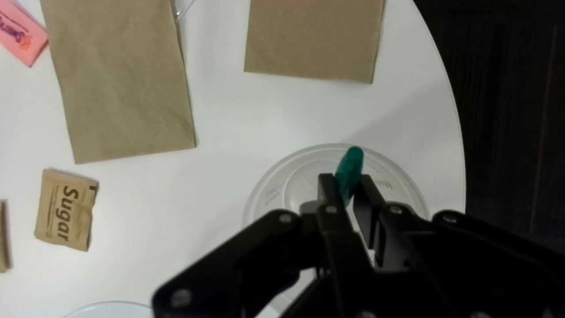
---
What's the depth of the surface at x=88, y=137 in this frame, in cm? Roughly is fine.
roughly 27 cm
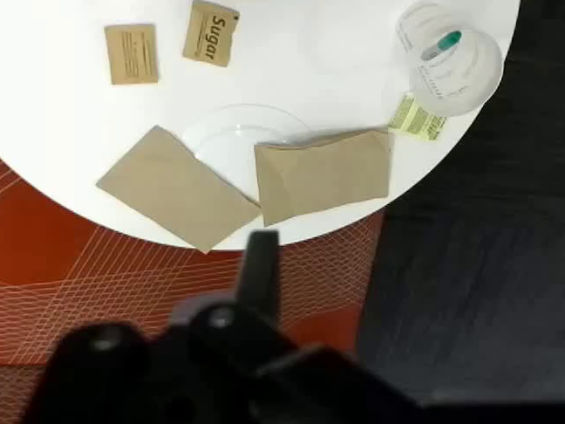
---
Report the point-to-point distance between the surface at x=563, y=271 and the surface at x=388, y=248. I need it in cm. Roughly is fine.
roughly 60 cm
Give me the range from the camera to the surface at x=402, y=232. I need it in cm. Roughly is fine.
roughly 184 cm
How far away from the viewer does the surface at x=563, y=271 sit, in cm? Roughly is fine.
roughly 199 cm
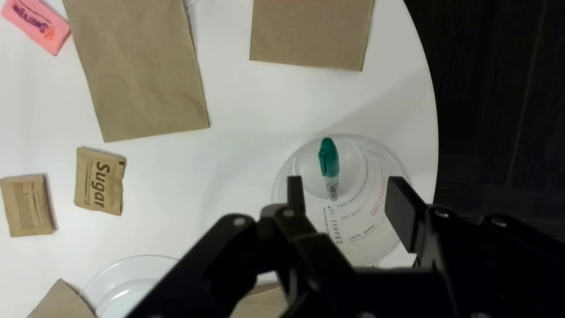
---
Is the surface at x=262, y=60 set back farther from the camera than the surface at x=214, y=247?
yes
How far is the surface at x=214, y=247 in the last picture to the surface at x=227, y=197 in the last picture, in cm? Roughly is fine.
roughly 23 cm
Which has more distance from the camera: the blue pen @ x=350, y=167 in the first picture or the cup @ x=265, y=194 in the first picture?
the cup
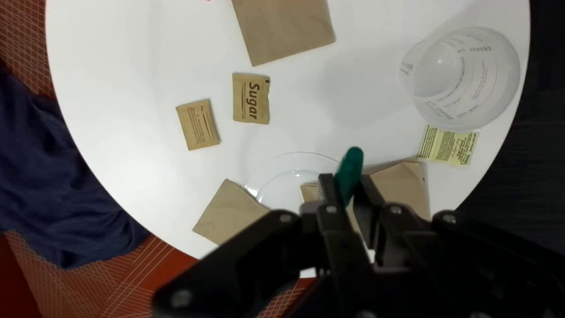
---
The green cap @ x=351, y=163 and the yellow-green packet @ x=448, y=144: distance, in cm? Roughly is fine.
roughly 31 cm
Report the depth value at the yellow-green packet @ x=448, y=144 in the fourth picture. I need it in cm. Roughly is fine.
roughly 42 cm
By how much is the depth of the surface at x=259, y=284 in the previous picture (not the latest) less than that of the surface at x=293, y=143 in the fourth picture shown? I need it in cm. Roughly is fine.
10 cm
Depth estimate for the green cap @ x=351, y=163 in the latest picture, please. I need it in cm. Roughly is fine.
roughly 16 cm
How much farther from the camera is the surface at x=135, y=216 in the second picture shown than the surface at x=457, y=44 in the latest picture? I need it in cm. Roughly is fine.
42 cm
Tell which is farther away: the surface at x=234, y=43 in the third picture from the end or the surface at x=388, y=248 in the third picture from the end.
the surface at x=388, y=248 in the third picture from the end
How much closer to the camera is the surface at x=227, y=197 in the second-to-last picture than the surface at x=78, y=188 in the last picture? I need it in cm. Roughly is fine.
43 cm
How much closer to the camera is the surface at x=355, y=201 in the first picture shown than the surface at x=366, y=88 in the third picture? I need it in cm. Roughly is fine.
14 cm
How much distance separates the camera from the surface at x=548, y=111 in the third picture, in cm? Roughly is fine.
roughly 101 cm
